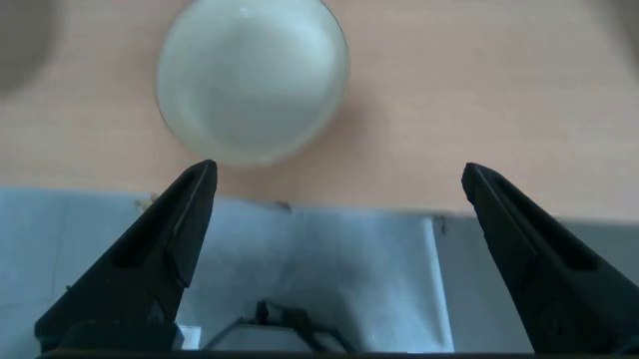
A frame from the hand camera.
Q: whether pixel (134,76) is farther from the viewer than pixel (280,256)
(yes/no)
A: no
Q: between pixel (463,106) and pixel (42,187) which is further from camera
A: pixel (42,187)
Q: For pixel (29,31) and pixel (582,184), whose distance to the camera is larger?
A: pixel (29,31)
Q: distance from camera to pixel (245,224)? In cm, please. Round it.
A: ~106 cm
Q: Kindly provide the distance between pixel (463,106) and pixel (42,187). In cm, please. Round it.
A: ~37 cm
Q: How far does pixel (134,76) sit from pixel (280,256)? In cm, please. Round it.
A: ~81 cm
